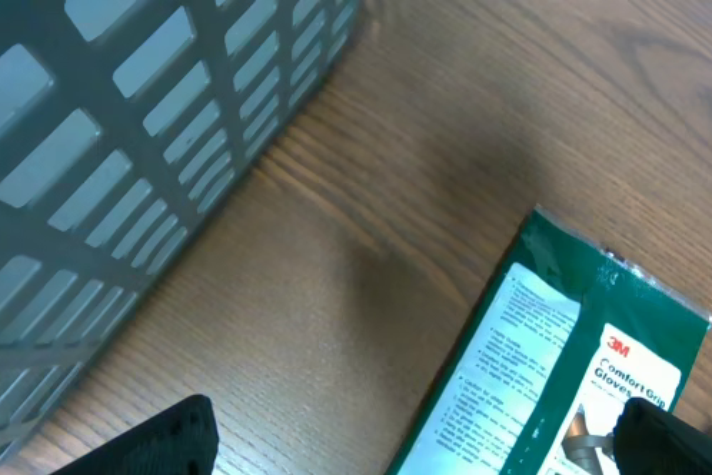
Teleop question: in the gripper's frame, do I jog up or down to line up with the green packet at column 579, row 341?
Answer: down
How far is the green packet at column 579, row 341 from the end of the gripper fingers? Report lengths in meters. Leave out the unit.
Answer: 0.215
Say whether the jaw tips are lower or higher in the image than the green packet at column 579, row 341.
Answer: lower
